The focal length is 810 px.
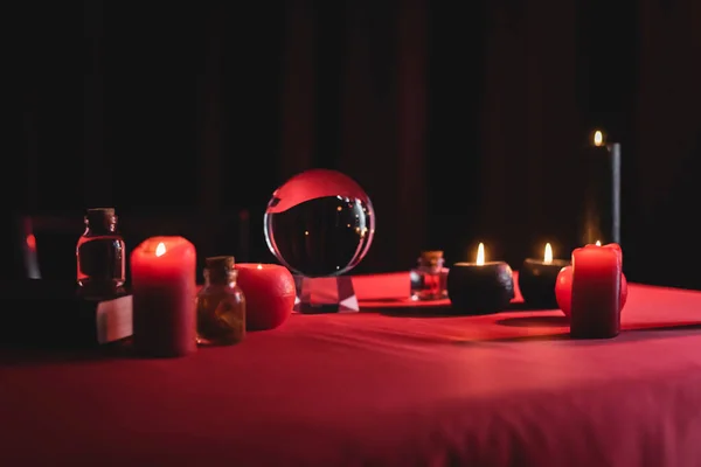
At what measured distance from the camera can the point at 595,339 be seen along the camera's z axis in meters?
0.91

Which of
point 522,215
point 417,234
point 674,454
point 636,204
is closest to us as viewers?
point 674,454

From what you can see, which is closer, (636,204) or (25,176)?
(636,204)

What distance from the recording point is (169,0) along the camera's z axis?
313cm

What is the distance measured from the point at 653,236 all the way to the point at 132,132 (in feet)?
6.39

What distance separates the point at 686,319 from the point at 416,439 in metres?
0.59

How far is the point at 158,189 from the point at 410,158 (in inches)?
39.4

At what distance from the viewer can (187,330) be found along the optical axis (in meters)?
0.80

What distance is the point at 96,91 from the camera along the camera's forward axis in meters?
3.04

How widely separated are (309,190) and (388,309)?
0.65 ft

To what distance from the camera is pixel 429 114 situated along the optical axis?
310cm

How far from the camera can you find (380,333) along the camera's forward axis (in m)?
0.93

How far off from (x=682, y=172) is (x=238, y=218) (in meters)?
1.14

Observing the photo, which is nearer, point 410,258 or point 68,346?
point 68,346

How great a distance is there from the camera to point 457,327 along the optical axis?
98cm

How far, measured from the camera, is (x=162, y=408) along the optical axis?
61 centimetres

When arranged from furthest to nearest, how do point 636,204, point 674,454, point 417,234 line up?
point 417,234 > point 636,204 > point 674,454

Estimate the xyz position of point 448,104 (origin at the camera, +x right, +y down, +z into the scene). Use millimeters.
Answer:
(357, -472, 2955)

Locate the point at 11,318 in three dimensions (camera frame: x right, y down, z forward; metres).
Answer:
(-0.36, 0.09, 0.87)

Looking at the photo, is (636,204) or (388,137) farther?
(388,137)

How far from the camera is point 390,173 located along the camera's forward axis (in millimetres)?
3182

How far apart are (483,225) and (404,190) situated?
0.46m

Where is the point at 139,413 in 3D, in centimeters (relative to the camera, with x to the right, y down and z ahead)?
(-16, 13, 60)
